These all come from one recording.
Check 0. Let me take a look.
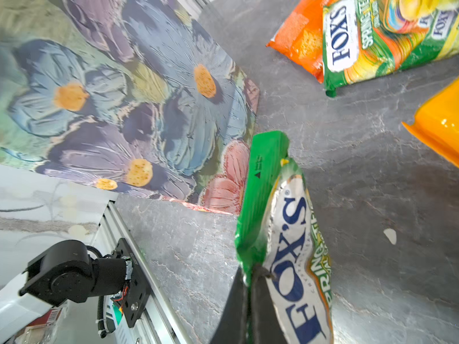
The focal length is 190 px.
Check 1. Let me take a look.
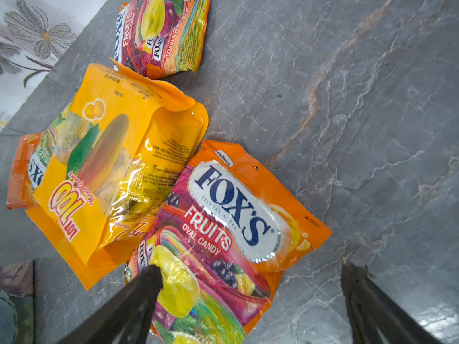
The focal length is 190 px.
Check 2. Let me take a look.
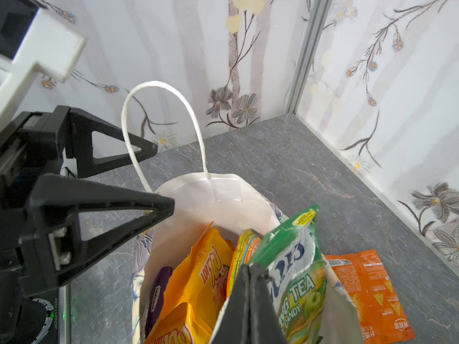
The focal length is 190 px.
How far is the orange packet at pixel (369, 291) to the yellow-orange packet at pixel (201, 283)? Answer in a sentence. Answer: Measured point to point, the orange packet at pixel (369, 291) and the yellow-orange packet at pixel (201, 283) are 35.4cm apart.
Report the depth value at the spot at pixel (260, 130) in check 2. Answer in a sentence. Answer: Looking through the camera, the spot at pixel (260, 130) in check 2 is about 65.3cm away.
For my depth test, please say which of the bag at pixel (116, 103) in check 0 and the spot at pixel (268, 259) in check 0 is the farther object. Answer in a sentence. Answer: Between the bag at pixel (116, 103) in check 0 and the spot at pixel (268, 259) in check 0, the one lying at greater depth is the bag at pixel (116, 103) in check 0.
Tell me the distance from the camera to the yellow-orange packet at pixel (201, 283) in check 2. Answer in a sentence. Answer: Seen from the camera, the yellow-orange packet at pixel (201, 283) in check 2 lies at a depth of 19.2cm.
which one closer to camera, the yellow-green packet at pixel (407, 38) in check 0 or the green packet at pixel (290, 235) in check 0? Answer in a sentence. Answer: Comparing the yellow-green packet at pixel (407, 38) in check 0 and the green packet at pixel (290, 235) in check 0, the smaller distance from the camera belongs to the green packet.
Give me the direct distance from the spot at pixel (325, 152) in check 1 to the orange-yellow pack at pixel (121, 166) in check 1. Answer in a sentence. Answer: The actual distance between the spot at pixel (325, 152) in check 1 and the orange-yellow pack at pixel (121, 166) in check 1 is close to 16.8cm.
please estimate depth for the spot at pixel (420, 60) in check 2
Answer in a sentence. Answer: The spot at pixel (420, 60) in check 2 appears at a camera distance of 36.7cm.
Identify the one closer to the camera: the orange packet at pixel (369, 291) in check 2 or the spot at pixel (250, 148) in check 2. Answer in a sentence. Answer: Looking at the orange packet at pixel (369, 291) in check 2 and the spot at pixel (250, 148) in check 2, the camera sits closer to the orange packet at pixel (369, 291) in check 2.
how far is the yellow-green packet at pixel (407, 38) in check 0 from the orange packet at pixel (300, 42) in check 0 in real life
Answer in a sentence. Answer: Measured point to point, the orange packet at pixel (300, 42) in check 0 and the yellow-green packet at pixel (407, 38) in check 0 are 14.0cm apart.
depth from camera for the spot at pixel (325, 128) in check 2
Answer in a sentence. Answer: The z-distance from the camera to the spot at pixel (325, 128) in check 2 is 64.5cm.
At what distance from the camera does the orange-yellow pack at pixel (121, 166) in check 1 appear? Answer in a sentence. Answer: From the look of it, the orange-yellow pack at pixel (121, 166) in check 1 is 17.4cm from the camera.
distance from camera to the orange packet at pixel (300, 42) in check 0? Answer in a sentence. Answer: The range from the camera to the orange packet at pixel (300, 42) in check 0 is 27.4cm.
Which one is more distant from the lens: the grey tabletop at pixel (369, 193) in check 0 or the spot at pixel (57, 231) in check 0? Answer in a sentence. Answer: Looking at the grey tabletop at pixel (369, 193) in check 0 and the spot at pixel (57, 231) in check 0, the one further back is the spot at pixel (57, 231) in check 0.
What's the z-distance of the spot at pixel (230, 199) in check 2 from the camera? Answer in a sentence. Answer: Seen from the camera, the spot at pixel (230, 199) in check 2 lies at a depth of 25.5cm.
